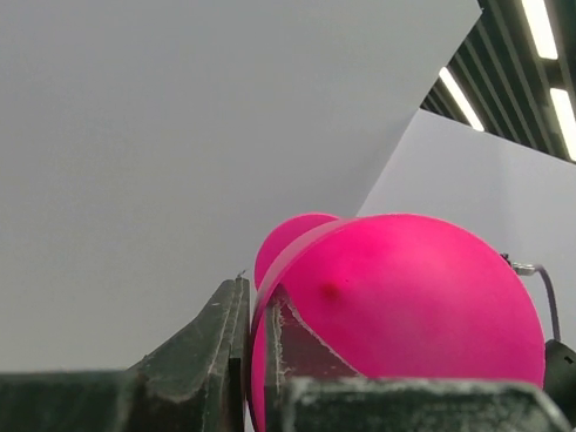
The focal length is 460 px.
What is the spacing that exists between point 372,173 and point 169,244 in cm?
52.9

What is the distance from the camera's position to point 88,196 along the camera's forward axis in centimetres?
68.5

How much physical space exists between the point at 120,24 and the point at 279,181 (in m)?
0.418

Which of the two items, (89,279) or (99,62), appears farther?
(89,279)

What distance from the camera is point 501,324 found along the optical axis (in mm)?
143

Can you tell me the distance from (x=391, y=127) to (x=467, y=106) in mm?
3156

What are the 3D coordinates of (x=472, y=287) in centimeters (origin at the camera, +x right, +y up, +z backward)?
(5.9, -2.3, -14.8)

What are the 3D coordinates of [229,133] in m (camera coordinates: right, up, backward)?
(-0.101, 0.141, -0.791)

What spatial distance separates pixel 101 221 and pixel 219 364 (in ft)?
2.280

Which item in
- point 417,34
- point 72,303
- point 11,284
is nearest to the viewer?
point 11,284

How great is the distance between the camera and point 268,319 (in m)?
0.104

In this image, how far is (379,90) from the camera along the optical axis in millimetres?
991

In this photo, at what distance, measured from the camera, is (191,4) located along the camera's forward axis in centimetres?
65.0

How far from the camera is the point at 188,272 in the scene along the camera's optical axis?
875 mm

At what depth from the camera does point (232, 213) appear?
877 mm

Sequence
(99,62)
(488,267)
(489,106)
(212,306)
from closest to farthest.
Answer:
(212,306)
(488,267)
(99,62)
(489,106)

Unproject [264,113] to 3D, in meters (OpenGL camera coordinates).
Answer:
(-0.042, 0.180, -0.818)

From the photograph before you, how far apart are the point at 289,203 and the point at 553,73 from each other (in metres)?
2.589

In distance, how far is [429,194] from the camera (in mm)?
1051

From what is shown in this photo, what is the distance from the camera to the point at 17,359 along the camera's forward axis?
28.32 inches

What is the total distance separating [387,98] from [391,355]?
93.7 cm

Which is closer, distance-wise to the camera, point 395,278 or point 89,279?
point 395,278

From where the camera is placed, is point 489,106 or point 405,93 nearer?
point 405,93
